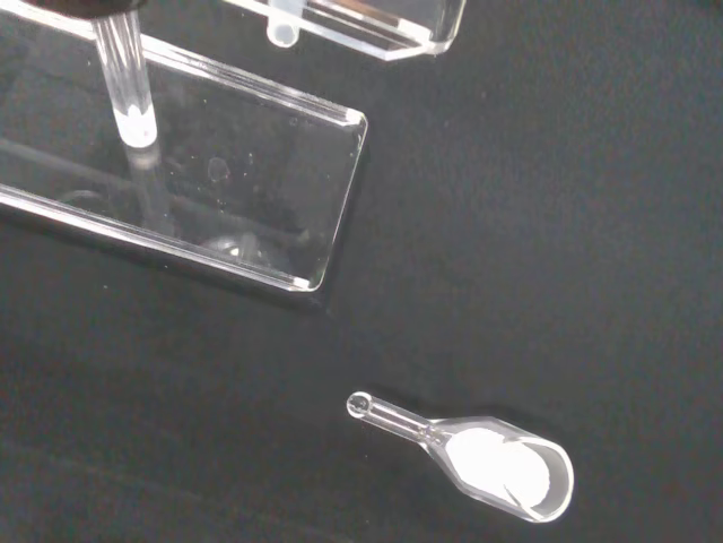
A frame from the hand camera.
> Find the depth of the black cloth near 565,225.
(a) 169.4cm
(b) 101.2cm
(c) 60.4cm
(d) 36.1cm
d
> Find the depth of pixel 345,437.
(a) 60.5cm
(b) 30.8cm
b
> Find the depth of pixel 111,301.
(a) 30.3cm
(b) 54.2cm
a
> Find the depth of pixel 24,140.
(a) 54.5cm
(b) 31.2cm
b
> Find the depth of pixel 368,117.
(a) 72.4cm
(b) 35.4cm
b
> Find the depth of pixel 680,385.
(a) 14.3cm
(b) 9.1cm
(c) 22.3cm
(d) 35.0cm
d
